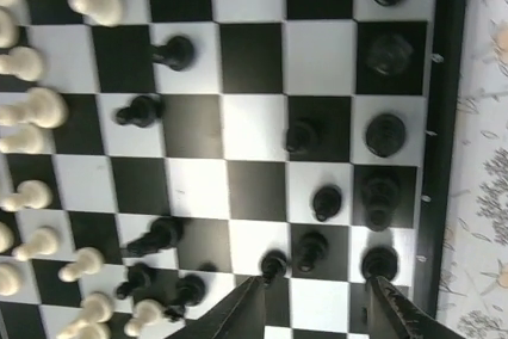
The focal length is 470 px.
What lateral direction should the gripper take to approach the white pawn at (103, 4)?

left

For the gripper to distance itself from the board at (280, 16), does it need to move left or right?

right

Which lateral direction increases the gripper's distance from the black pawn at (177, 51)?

right

